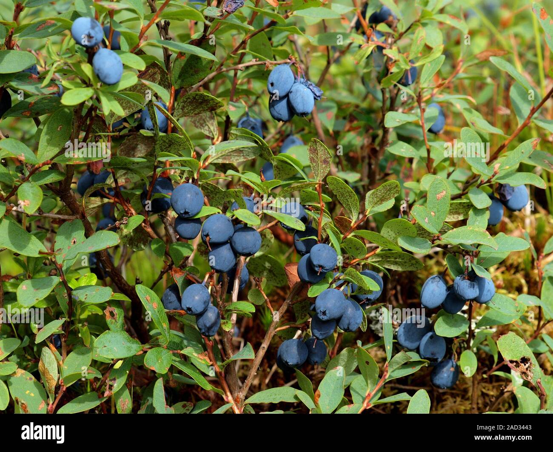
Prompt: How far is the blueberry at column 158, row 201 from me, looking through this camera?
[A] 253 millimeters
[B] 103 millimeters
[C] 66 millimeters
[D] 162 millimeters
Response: A

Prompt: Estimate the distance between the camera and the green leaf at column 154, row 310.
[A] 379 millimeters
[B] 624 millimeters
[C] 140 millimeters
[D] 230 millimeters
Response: D

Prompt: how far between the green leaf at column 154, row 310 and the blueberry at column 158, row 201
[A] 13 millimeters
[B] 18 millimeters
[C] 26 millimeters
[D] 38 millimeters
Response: D

